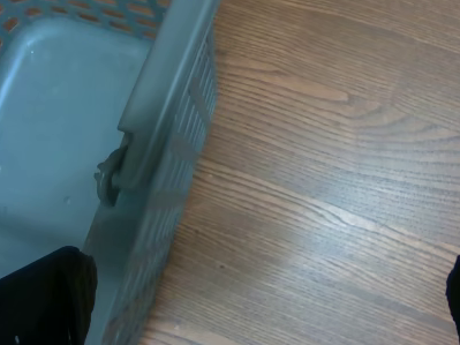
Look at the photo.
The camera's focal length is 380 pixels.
The approach-axis offset between the TCP and the grey basket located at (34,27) is 337 mm.
The side offset from the fingertips to the grey basket works out to 250 mm to the left.
According to the wrist camera, the grey basket sits relative to the claw's center line at 5 mm up.
